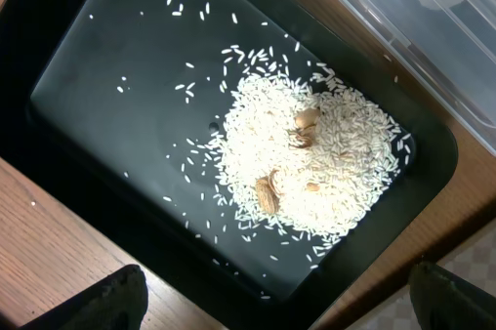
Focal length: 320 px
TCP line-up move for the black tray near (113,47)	Left: 116 mm, up: 51 mm.
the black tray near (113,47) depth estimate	225 mm.
